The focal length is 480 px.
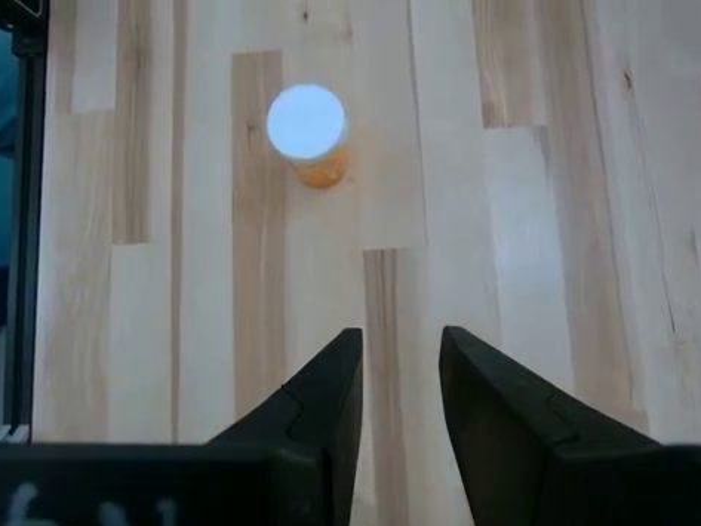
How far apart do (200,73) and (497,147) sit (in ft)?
0.73

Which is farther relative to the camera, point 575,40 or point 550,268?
point 575,40

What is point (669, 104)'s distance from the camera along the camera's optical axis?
0.33m

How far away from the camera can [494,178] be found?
329 millimetres

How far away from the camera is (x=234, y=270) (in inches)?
13.12

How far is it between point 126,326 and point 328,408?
306 mm

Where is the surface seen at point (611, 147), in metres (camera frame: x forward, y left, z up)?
(0.326, -0.178, 0.079)

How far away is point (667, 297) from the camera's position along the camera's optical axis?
1.012 feet

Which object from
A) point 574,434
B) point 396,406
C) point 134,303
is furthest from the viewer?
point 134,303

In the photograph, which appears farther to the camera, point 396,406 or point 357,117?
point 357,117

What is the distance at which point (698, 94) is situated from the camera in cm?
32.6

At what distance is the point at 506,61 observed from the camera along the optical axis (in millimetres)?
340

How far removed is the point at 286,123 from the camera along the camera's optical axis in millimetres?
274

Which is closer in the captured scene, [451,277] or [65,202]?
[451,277]

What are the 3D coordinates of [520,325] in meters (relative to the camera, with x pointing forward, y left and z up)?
(0.313, -0.111, -0.041)

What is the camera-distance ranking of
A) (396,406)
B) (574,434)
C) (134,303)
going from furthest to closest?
(134,303), (396,406), (574,434)

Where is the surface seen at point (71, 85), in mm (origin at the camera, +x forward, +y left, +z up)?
(363, 210, 134)

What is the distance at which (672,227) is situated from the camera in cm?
31.5

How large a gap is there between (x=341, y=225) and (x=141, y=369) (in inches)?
6.62

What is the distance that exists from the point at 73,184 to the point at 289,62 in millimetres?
181

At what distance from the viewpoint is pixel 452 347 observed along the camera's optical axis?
94 mm

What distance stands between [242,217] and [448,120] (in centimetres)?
15.9

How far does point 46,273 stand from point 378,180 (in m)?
0.24
